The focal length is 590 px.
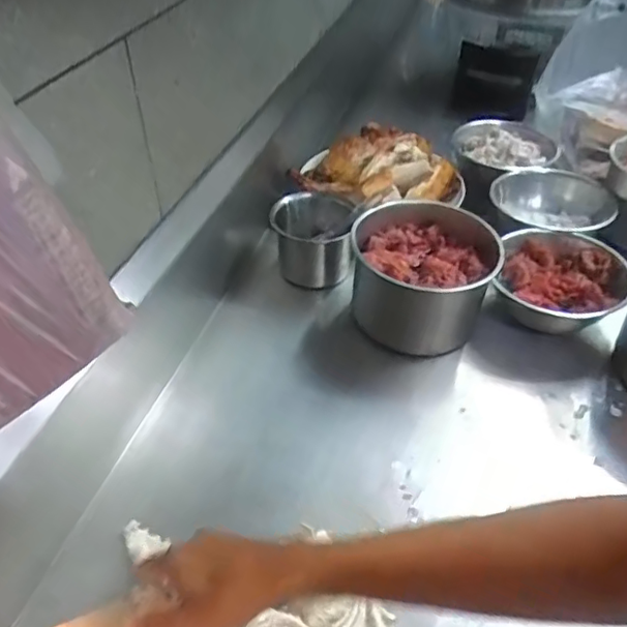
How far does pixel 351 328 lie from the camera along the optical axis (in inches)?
28.72

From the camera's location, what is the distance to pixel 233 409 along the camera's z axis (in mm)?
637

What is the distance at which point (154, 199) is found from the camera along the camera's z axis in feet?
2.007

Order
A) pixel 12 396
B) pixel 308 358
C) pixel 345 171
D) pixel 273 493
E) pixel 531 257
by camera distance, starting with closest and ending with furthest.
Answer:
pixel 12 396 < pixel 273 493 < pixel 308 358 < pixel 531 257 < pixel 345 171

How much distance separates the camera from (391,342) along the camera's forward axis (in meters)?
0.690

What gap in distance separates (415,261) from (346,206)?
0.137 meters

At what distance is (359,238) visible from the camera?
755 millimetres

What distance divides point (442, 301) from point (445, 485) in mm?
190

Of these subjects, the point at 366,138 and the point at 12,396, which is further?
the point at 366,138

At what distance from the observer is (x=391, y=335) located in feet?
2.235

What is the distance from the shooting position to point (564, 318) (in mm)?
647

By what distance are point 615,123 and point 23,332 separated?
935mm

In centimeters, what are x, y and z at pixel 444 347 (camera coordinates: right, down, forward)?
(15.4, 4.0, 69.2)

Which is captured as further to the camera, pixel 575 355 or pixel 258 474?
pixel 575 355

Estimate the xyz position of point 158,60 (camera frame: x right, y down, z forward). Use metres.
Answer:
(-0.154, -0.251, 0.582)

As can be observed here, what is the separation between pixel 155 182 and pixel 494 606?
1.597 feet

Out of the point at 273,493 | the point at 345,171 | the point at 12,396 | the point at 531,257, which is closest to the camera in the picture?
the point at 12,396

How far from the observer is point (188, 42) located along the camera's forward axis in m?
0.652

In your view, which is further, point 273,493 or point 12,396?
point 273,493

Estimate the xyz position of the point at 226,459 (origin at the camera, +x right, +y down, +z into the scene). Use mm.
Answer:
(-92, 155, 619)

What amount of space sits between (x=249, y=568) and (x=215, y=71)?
0.616 m

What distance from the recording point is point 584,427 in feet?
2.054

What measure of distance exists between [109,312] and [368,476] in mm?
338
